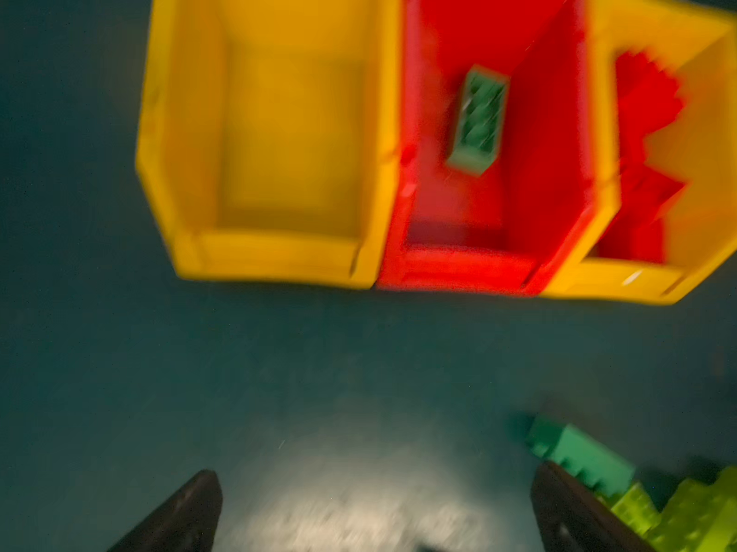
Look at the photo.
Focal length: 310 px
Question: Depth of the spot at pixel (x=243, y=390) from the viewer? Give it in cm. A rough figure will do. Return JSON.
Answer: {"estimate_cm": 21}

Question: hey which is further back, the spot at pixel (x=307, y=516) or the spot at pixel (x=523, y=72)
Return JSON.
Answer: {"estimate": "spot at pixel (x=523, y=72)"}

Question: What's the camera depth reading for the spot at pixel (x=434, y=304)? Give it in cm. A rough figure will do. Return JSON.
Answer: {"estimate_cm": 24}

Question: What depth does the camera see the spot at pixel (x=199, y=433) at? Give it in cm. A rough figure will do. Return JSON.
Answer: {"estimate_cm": 20}

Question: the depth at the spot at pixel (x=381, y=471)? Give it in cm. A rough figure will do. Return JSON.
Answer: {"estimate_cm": 22}

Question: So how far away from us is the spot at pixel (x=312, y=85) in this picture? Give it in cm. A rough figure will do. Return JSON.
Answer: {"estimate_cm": 24}

